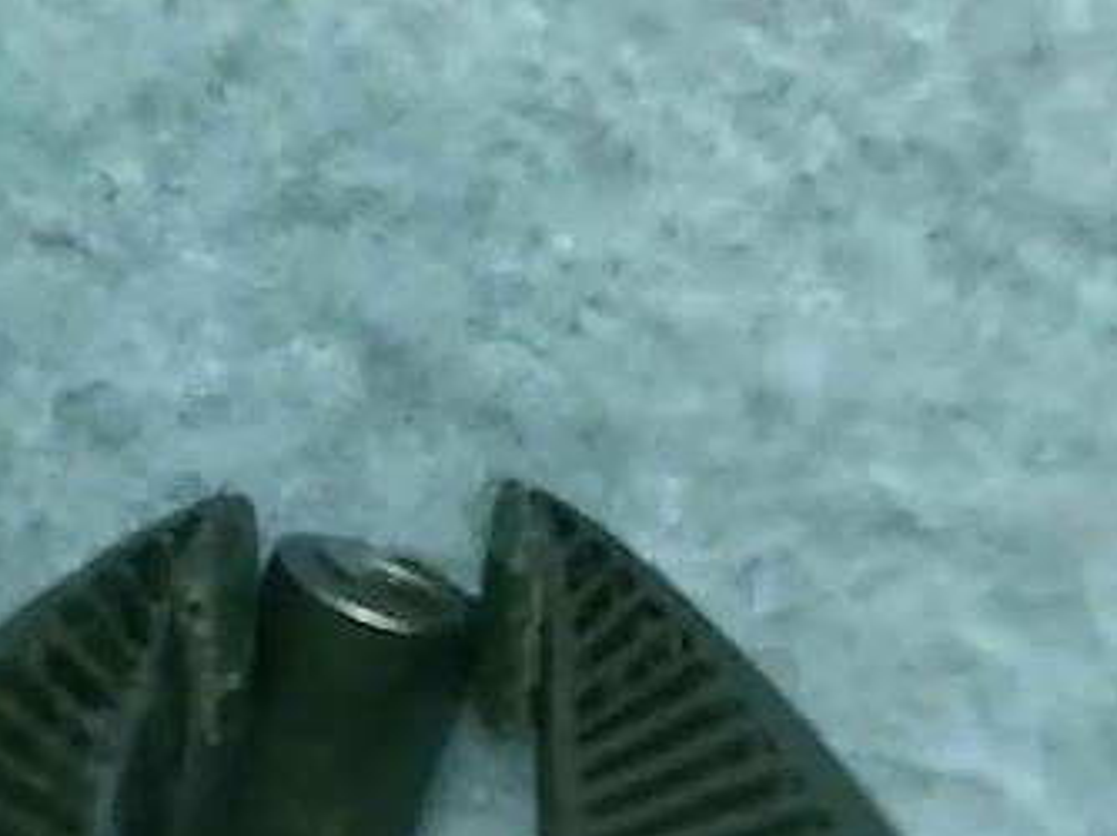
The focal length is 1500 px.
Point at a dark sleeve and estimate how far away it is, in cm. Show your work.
Position in the image: (329, 804)
Edge pixels: (229, 766), (419, 819)
Size in pixels = sqrt((419 - 229)^2 + (819 - 766)^2) = 197 px
Physical size: about 1.5 cm
Distance from the camera = focal length * physical size / size in pixels = 1500 * 1.5 / 197 = 11.4 cm
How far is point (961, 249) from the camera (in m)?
0.113
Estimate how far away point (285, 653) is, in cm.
11.3
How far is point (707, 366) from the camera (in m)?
0.117
